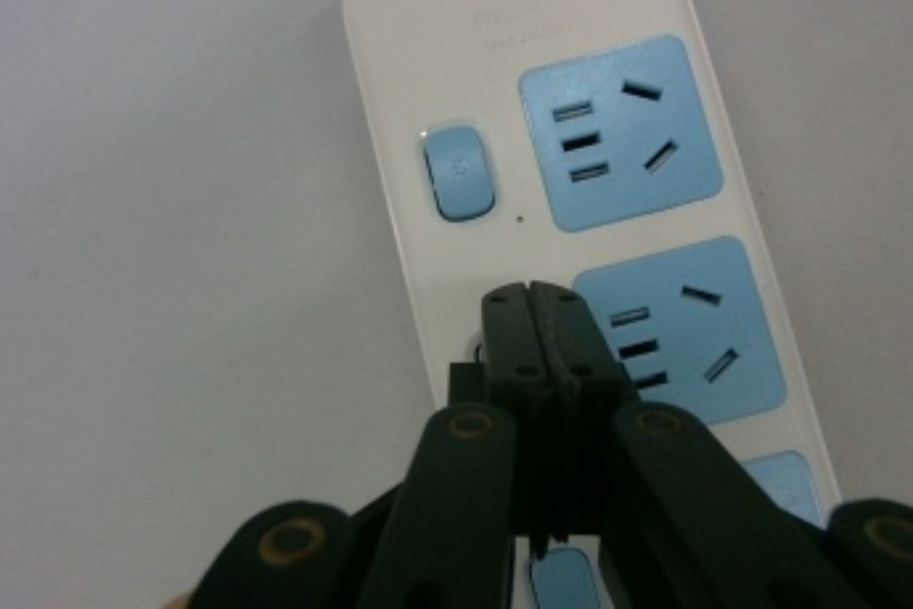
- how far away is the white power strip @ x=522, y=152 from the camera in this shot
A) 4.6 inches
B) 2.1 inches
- A
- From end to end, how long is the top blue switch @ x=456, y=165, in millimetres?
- 20 millimetres
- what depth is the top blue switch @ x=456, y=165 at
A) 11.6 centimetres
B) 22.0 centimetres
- A
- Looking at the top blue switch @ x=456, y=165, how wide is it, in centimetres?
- 1.1 centimetres
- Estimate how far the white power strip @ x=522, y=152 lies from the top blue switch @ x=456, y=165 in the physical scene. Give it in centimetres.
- 1.4 centimetres
